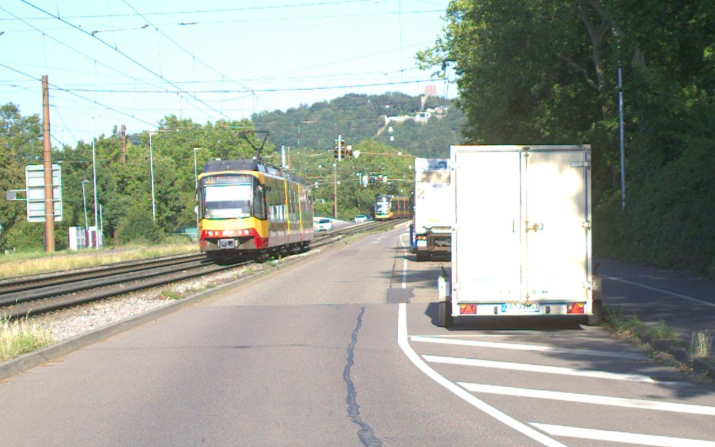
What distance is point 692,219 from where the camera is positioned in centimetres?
4673

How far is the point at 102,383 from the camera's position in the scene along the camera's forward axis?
18853mm

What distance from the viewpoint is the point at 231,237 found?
7251 cm

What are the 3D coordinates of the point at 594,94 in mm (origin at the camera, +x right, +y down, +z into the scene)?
(7943, -4281, 66300)

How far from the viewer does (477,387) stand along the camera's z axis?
718 inches

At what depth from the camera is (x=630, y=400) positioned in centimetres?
1686

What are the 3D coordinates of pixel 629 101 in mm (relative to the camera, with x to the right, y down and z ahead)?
(9110, -4078, 66534)

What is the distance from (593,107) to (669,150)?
11.0 m

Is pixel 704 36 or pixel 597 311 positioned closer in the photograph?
pixel 597 311

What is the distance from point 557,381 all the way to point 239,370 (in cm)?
348

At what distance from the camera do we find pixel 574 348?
2348 centimetres

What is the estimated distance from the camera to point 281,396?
17352 millimetres

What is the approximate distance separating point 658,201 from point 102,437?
40523 millimetres

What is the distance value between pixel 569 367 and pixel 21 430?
24.4 feet

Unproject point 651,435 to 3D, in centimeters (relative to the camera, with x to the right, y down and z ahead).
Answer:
(210, 150, 1415)

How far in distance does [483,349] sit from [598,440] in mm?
9522

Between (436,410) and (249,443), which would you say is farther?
(436,410)

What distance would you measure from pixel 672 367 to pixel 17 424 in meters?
7.87

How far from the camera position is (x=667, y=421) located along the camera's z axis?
1506 cm

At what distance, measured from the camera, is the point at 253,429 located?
48.2ft

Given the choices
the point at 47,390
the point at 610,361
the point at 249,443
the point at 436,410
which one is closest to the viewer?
the point at 249,443

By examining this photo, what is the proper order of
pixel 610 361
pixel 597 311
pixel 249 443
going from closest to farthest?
pixel 249 443, pixel 610 361, pixel 597 311

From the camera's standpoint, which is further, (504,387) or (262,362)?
(262,362)
